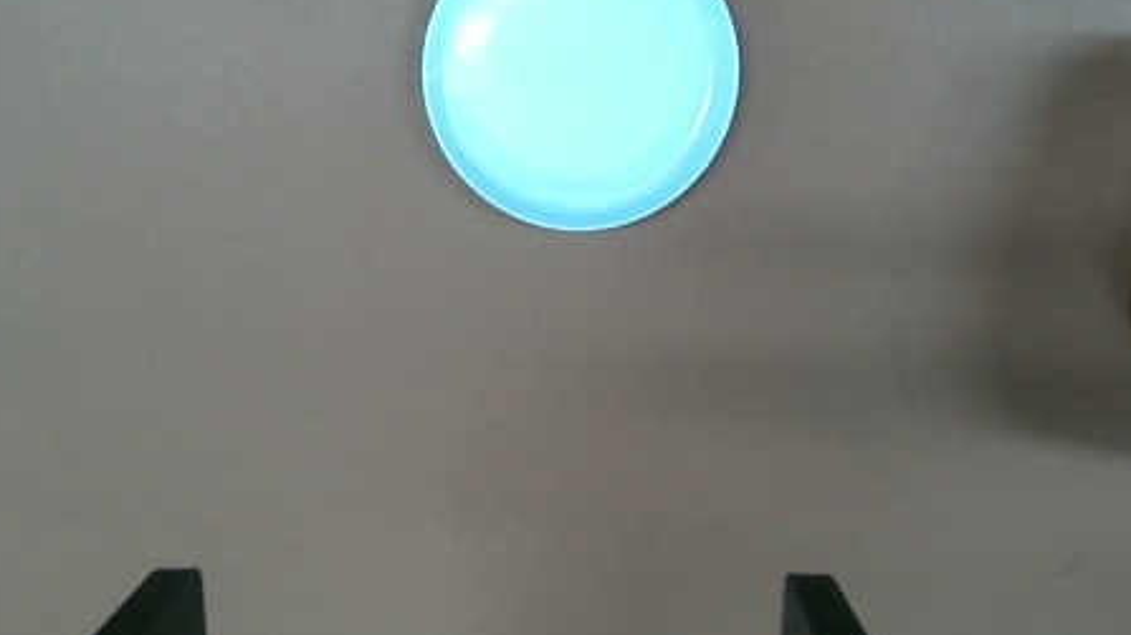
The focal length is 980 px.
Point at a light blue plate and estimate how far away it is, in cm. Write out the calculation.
Position in the image: (583, 39)
Edges: (423, 69), (737, 69)
Size in pixels = 737 - 423 = 314 px
Actual size ~ 18.4 cm
Distance = focal length * actual size / size in pixels = 980 * 18.4 / 314 = 57.4 cm
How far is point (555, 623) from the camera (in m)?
0.651
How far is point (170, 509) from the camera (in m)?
0.639
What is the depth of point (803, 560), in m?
0.642
